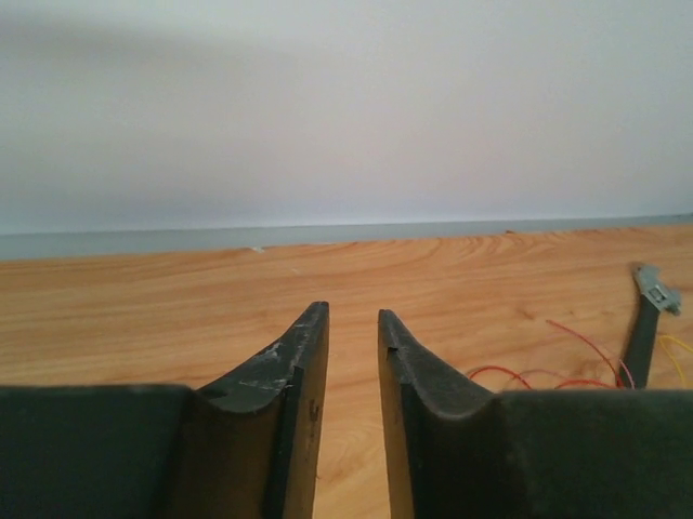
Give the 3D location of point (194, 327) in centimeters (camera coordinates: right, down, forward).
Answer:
(-10.3, 4.1, 27.4)

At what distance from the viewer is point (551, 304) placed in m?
0.397

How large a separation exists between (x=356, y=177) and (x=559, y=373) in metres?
0.234

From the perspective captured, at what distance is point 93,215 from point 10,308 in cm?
7.6

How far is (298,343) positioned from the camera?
0.108 m

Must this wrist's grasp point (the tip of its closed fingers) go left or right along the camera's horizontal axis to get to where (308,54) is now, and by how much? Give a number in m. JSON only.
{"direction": "left", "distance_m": 0.024}

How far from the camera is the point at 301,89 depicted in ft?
0.809

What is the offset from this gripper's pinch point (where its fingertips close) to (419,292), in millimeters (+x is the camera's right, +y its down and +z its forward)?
(56, 6, 203)

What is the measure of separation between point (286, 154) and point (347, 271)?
104 mm

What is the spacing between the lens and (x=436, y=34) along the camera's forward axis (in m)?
0.241

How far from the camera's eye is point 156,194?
285 millimetres

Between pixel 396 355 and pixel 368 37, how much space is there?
0.195 metres

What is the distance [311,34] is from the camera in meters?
0.219

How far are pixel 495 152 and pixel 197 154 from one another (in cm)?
23.9

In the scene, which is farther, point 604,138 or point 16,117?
point 604,138

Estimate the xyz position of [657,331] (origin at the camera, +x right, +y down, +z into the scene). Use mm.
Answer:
(310, 69, 425)

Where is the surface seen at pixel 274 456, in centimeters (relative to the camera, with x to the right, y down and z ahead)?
(-1.2, 3.0, 6.6)

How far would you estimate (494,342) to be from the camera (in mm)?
348

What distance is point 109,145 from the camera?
241mm

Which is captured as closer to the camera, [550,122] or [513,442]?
[513,442]

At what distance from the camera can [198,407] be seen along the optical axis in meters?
0.041

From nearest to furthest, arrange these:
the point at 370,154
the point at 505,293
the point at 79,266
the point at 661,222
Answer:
1. the point at 79,266
2. the point at 370,154
3. the point at 505,293
4. the point at 661,222

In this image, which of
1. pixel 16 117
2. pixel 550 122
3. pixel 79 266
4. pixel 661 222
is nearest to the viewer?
pixel 16 117

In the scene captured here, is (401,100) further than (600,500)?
Yes

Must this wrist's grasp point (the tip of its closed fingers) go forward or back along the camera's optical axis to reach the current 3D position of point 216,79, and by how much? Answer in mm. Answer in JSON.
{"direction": "forward", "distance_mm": 76}

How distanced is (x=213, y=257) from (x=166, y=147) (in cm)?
8.5

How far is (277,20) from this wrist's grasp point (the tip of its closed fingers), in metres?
0.155
